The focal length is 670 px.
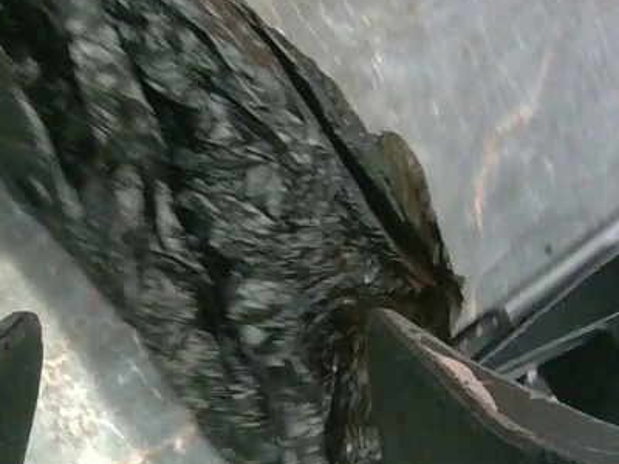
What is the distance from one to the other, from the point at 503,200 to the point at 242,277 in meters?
0.31

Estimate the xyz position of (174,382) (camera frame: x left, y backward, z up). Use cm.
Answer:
(5.7, -27.4, -6.3)

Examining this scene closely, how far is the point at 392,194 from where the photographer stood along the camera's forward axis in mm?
293

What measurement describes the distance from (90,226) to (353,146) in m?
0.11

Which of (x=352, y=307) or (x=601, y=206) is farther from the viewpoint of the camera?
(x=601, y=206)

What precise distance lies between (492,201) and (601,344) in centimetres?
23.1

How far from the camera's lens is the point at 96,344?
0.30 m

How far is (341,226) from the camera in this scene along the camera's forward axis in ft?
0.93

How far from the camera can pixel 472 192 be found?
0.50 meters

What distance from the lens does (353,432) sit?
28.1 centimetres

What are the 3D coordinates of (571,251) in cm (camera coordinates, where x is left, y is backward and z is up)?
(-21.2, -58.5, -1.6)

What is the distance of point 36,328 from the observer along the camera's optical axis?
0.14 metres

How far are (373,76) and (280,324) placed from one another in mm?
219

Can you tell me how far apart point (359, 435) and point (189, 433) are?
0.10 meters

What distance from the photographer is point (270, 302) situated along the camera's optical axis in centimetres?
27.3

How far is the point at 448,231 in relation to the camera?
477mm

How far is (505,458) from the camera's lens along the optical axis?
3.26 inches

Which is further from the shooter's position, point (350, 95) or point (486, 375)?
point (350, 95)

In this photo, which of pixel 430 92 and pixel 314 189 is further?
pixel 430 92

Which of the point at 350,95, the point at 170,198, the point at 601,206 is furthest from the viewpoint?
the point at 601,206

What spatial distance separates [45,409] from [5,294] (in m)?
0.06

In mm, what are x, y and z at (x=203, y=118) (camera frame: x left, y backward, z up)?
(41, -252, 43)

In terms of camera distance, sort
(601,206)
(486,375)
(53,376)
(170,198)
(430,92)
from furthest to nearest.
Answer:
(601,206)
(430,92)
(53,376)
(170,198)
(486,375)
